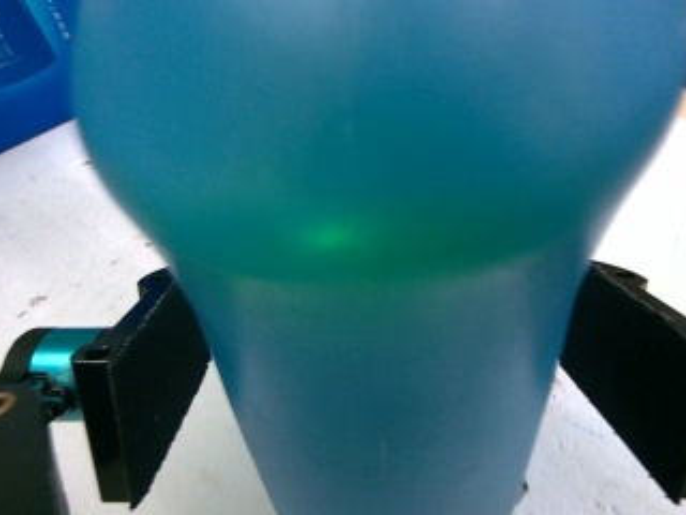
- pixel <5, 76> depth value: 359 millimeters
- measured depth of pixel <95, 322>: 229 millimeters
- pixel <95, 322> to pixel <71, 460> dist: 72 millimeters
